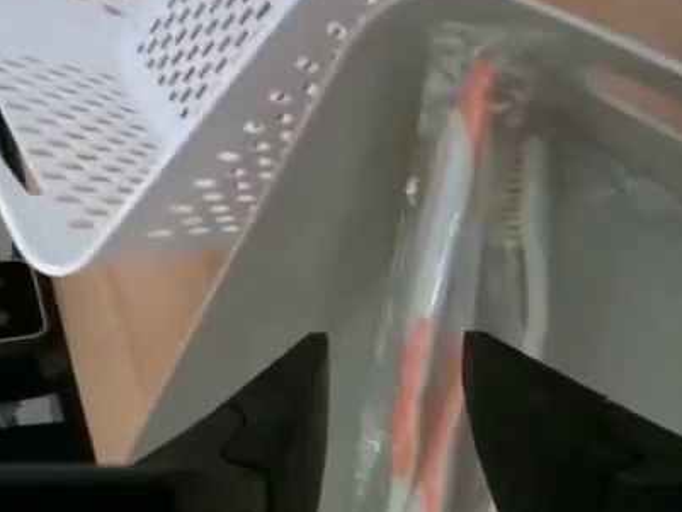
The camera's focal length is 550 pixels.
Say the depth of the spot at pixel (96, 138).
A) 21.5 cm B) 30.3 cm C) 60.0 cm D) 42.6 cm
A) 21.5 cm
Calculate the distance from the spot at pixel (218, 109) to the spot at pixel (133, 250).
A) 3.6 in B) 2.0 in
B) 2.0 in
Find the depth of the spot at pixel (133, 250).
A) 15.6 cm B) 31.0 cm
A) 15.6 cm
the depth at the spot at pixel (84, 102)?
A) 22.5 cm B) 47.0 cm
A) 22.5 cm
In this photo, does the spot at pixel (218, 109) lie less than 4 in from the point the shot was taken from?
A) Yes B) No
B) No
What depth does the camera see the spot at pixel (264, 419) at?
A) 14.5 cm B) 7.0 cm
B) 7.0 cm
